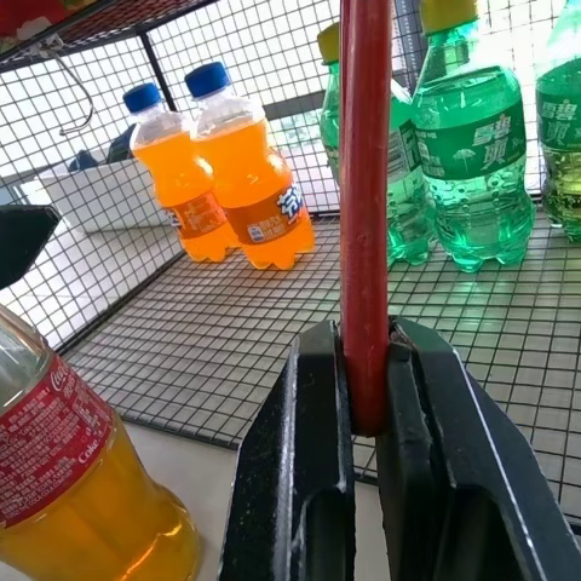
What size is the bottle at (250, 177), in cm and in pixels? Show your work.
Physical span ≈ 16.3 cm
Endpoints: (200, 68), (292, 267)
Span in the image = √((292 − 200)² + (267 − 68)²) = 219 px
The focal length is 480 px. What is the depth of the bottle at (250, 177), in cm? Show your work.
Depth = focal length × physical span ÷ span in the image = 480 × 16.3 ÷ 219 = 35.7 cm
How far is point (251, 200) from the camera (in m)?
0.36
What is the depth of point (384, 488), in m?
0.07
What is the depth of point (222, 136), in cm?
35.1
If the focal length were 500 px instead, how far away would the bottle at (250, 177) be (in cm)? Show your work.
Depth = focal length × physical span ÷ span in the image = 500 × 16.3 ÷ 219 = 37.2 cm
